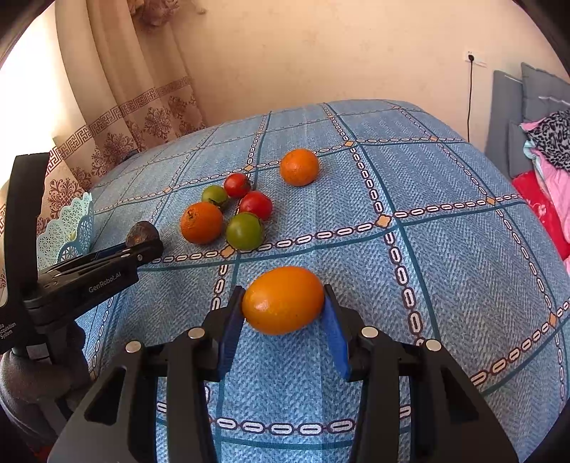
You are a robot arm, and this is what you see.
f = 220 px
### How wide should I open the fingers to get around the green fruit at 244,230?
It's about 29 mm across.

### Estimate, in the real 3D scene, the distance from the green fruit at 244,230 to the round orange at 285,298.
Roughly 72 mm in a straight line.

### distance from camera to the oval orange fruit at 202,219?
170 mm from the camera.

### In this picture, how far from the camera is the round orange at 285,298?
The camera is 99 mm from the round orange at 285,298.

